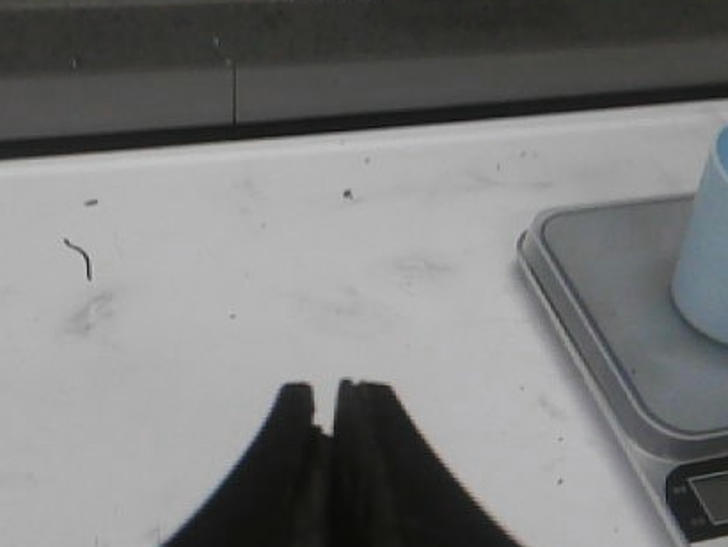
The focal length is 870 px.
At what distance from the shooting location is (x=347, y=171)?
0.532 m

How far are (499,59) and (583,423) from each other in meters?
0.251

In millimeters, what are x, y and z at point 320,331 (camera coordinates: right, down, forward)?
(-22, 29, 438)

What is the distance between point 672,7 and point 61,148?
1.272 ft

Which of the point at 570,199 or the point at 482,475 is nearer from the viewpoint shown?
the point at 482,475

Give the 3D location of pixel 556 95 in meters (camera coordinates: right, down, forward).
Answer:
(0.131, -0.122, 0.595)

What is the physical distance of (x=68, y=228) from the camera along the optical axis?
47.2 cm

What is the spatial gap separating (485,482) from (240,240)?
0.188 m

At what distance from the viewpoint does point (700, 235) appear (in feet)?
1.242

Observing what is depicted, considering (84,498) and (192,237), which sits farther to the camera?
(192,237)

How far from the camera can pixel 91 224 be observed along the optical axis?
1.562 ft

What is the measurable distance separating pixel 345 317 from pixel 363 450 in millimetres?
341

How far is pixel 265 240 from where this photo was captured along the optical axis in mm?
481

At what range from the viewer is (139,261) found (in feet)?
1.510

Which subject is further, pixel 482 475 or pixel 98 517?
pixel 482 475

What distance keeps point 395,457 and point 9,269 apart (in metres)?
0.393

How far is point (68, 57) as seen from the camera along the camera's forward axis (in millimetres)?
472

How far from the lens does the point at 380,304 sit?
0.455 meters

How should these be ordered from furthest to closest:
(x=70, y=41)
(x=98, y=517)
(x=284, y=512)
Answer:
(x=70, y=41)
(x=98, y=517)
(x=284, y=512)

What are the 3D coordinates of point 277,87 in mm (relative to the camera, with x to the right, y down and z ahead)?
(-53, -113, 528)

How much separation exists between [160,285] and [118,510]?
0.424ft

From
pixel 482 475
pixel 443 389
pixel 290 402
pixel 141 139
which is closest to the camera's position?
pixel 290 402

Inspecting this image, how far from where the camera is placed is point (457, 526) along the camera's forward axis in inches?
3.37
